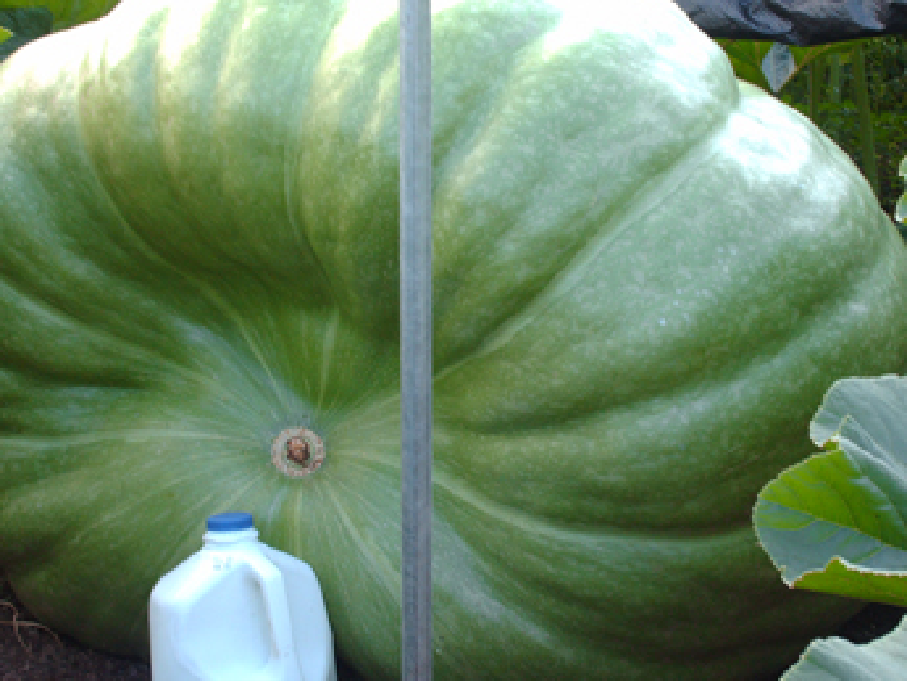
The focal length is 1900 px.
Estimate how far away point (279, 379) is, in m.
1.773
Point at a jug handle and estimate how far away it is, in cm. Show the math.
Pixel: (274, 603)
Endpoints: (258, 556), (290, 656)
Apparent span = sqrt((290 - 258)^2 + (656 - 556)^2) = 105 px
Real span ≈ 8.9 cm
Distance from the camera = focal length * real span / apparent span = 1900 * 8.9 / 105 = 161.0 cm
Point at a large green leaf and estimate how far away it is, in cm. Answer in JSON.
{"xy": [884, 487], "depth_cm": 132.1}
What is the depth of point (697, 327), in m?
1.537
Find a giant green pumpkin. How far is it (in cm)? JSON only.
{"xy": [274, 316], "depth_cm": 176.1}
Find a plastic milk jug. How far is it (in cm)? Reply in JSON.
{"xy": [243, 679], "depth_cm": 162.1}
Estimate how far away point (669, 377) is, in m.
1.547
